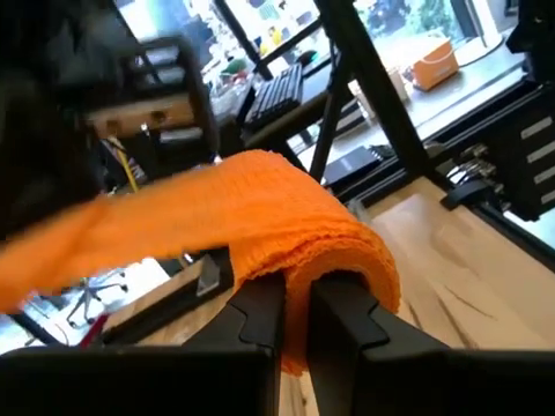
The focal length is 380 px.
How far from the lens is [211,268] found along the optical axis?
73.1 cm

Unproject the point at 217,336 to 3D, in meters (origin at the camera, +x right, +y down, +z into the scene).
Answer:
(-0.010, 0.021, 0.061)

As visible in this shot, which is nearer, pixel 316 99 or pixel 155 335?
pixel 155 335

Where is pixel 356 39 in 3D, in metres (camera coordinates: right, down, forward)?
(0.110, -0.235, 0.532)

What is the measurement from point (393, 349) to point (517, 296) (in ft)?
1.269

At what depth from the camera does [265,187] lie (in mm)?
120

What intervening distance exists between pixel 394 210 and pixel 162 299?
50.6 cm

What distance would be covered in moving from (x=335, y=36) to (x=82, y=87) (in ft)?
1.484

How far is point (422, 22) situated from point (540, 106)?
2971 mm

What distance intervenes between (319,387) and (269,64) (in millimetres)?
3323

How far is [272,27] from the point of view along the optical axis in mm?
3062

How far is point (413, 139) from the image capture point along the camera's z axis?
60.0 centimetres

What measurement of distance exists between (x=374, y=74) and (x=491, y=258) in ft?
0.971

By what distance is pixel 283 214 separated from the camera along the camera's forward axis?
0.101m

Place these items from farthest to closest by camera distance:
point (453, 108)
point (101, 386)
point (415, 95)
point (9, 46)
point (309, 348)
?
1. point (415, 95)
2. point (453, 108)
3. point (9, 46)
4. point (309, 348)
5. point (101, 386)

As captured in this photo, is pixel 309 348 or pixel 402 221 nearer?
pixel 309 348

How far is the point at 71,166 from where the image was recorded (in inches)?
5.89

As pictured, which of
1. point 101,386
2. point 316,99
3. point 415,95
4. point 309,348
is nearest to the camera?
point 101,386

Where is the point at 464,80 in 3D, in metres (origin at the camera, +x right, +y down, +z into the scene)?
(1.294, -0.889, 2.696)

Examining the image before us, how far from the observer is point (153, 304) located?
79.1 centimetres

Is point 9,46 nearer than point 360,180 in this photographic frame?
Yes

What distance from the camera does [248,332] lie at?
0.208 feet

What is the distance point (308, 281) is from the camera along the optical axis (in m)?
0.089
